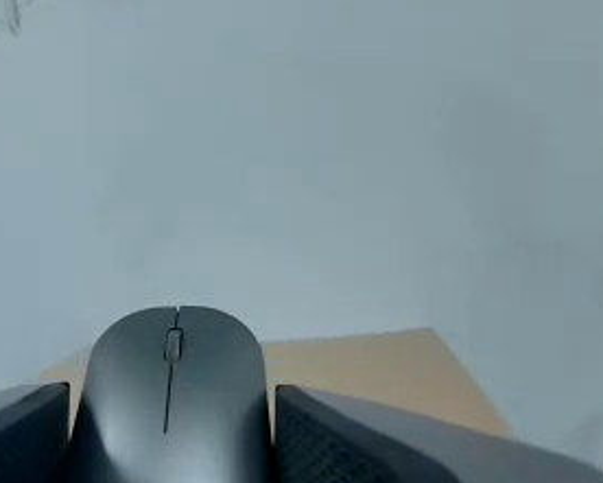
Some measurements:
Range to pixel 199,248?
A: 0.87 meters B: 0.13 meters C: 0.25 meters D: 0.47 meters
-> A: 0.87 meters
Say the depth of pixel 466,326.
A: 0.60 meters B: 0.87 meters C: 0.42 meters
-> B: 0.87 meters
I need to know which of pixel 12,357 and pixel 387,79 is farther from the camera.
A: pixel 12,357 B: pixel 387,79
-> A: pixel 12,357
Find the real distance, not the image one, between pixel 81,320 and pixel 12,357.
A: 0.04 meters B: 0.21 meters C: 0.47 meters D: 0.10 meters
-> C: 0.47 meters
